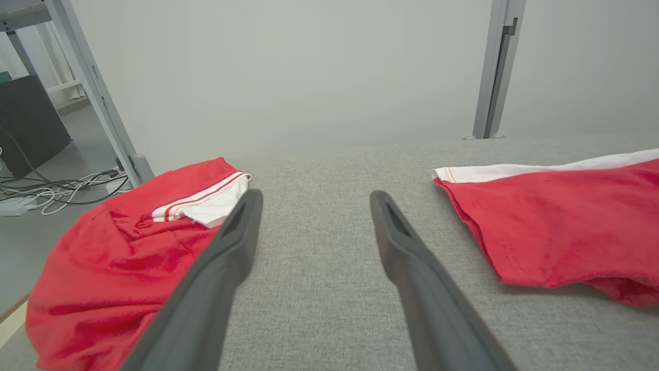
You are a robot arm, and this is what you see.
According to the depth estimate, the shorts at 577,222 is 197 millimeters from the camera.
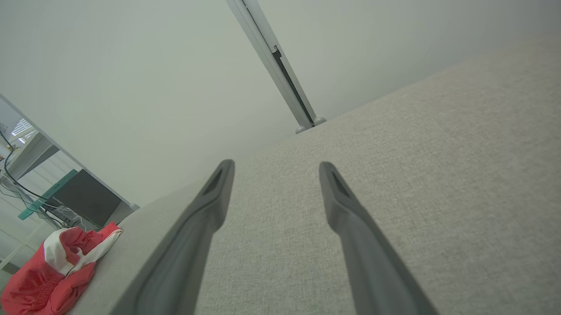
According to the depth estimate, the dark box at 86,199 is 1715 millimeters from the camera.
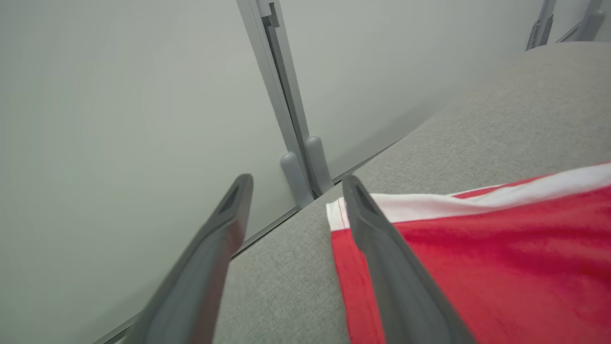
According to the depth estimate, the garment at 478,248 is 170 millimeters from the camera.
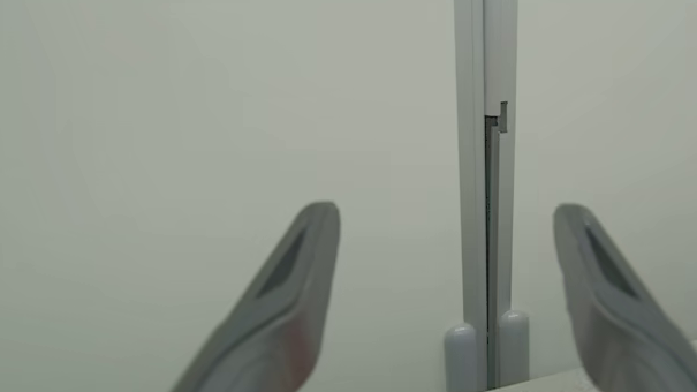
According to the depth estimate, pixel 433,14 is 528 millimeters from the camera.
